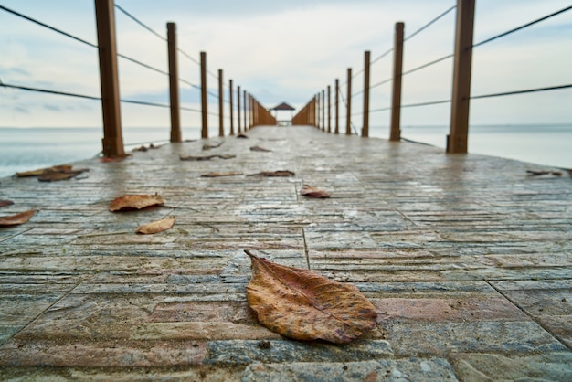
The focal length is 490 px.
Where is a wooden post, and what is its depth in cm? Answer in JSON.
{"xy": [174, 84], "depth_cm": 433.0}
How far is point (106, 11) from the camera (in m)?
2.64
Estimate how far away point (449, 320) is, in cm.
62.0
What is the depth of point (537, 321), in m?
0.62
